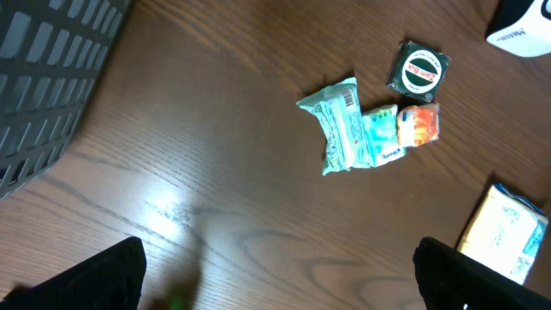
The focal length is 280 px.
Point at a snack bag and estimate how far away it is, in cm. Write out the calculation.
Pixel: (417, 117)
Endpoints: (398, 125), (438, 125)
Apparent size = 438 - 398 = 40 px
Real size ≈ 5.5 cm
Depth = focal length · real size / apparent size = 280 · 5.5 / 40 = 38.5 cm
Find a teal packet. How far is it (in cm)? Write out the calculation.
Pixel: (333, 103)
Endpoints: (326, 87), (340, 169)
Apparent size = √((340 - 326)² + (169 - 87)²) = 83 px
Real size ≈ 10.9 cm
Depth = focal length · real size / apparent size = 280 · 10.9 / 83 = 36.8 cm
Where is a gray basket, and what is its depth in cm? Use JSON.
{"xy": [58, 33], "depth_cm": 20.0}
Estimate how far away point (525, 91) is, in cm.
43.0
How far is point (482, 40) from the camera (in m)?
0.401
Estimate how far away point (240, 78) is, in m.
0.355
